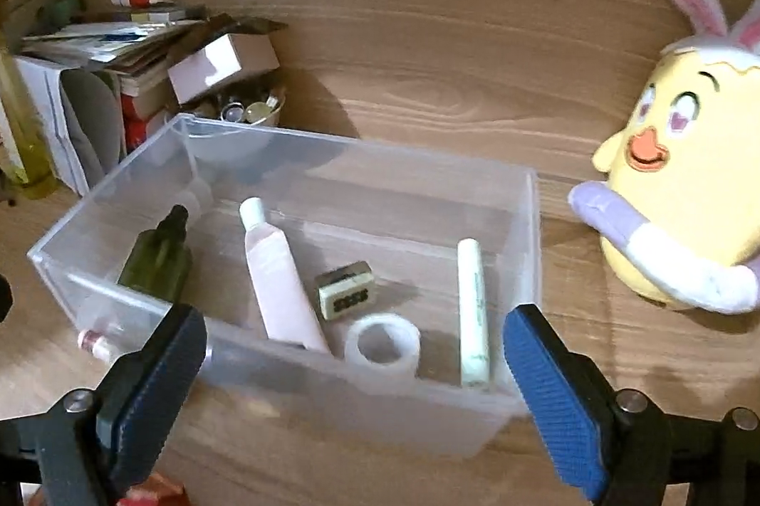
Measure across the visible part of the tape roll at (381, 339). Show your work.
True size ≈ 3.9 cm
Edges: (346, 335), (420, 349)
Size in pixels = √((420 - 346)² + (349 - 335)²) = 75 px
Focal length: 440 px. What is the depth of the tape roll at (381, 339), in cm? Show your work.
Distance = focal length · true size / size in pixels = 440 · 3.9 / 75 = 22.9 cm
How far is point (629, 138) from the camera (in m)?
0.253
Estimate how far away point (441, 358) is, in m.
0.237
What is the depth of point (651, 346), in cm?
22.7
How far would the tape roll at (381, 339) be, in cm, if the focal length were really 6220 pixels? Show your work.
Distance = focal length · true size / size in pixels = 6220 · 3.9 / 75 = 323.4 cm
